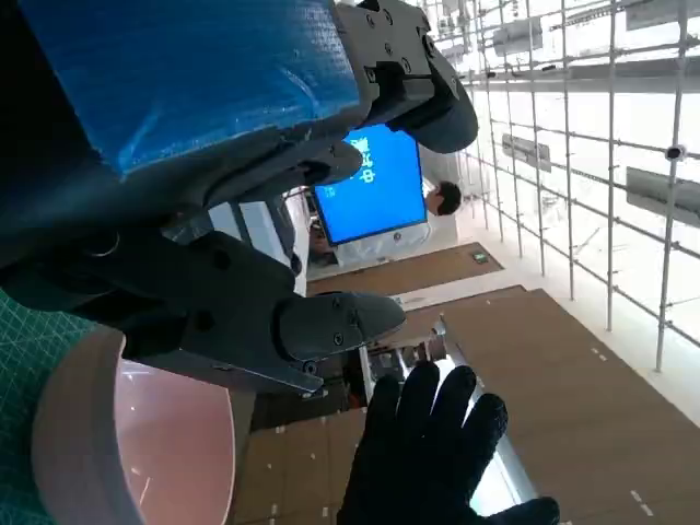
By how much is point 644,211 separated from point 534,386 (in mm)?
1609

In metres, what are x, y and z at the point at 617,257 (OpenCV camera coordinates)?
(2.226, -0.064, 3.526)

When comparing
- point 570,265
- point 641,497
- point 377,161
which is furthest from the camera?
point 570,265

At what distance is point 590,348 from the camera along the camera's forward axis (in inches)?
113.95

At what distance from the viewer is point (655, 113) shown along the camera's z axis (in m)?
2.824

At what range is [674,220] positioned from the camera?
2.893 meters

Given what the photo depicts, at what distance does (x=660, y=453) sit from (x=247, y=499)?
2.099m

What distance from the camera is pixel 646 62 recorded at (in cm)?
275.7

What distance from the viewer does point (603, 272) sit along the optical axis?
371.9 centimetres

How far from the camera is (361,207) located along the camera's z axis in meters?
1.368

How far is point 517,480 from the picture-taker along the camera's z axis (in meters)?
2.205

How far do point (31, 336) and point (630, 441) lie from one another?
267.7 cm

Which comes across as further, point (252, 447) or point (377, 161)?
point (252, 447)

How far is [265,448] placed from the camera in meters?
2.531

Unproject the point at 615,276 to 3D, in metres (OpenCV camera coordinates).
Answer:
(2.247, 0.091, 3.589)

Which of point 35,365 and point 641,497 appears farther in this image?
point 641,497

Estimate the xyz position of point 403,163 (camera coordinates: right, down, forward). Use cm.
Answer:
(16.3, -30.6, 129.2)

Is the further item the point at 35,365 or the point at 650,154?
the point at 650,154

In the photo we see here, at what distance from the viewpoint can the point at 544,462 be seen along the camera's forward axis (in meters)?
2.172

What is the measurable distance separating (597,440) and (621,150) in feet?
7.076

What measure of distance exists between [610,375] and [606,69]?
85.47 inches

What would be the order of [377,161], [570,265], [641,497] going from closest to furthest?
[377,161], [641,497], [570,265]

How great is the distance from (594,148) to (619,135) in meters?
0.280
